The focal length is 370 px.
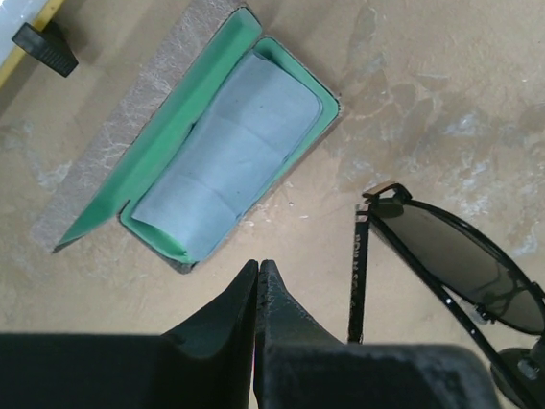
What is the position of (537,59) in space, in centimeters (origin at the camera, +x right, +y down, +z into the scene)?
(16.3, -8.9, 22.3)

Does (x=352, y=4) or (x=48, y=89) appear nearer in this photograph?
(x=352, y=4)

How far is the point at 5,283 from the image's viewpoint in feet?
0.988

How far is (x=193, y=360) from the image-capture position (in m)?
0.041

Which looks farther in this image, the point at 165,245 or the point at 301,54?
the point at 165,245

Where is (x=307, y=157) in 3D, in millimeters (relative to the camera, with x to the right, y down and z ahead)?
(24, -31, 252)

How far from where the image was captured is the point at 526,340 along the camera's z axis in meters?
0.283

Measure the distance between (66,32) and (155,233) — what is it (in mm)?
143

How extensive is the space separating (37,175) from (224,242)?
142 mm

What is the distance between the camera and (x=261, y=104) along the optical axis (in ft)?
0.783

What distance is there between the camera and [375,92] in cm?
23.6

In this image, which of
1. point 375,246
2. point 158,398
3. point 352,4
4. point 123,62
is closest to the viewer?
point 158,398

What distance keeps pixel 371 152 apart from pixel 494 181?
0.284 ft

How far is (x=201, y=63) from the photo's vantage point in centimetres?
18.5

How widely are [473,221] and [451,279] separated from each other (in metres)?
0.159

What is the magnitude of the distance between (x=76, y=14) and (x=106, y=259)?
0.170m

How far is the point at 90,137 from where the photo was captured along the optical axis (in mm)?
259

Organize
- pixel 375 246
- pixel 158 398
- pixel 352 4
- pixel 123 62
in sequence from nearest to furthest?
pixel 158 398, pixel 352 4, pixel 123 62, pixel 375 246

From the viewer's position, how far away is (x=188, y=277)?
0.287 meters

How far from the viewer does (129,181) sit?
0.244 metres

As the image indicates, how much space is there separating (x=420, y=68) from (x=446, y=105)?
2.9 cm

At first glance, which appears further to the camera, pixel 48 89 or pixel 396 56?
pixel 48 89

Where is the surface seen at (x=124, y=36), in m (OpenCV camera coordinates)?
(-0.094, -0.107, 0.237)
